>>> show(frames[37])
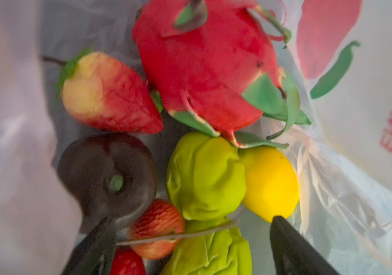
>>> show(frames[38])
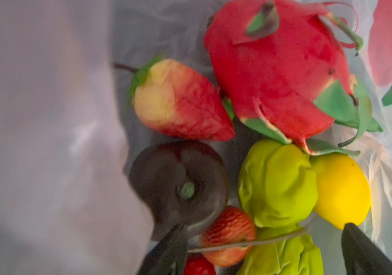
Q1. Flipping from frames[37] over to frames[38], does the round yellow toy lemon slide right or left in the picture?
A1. right

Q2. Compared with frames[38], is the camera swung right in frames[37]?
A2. yes

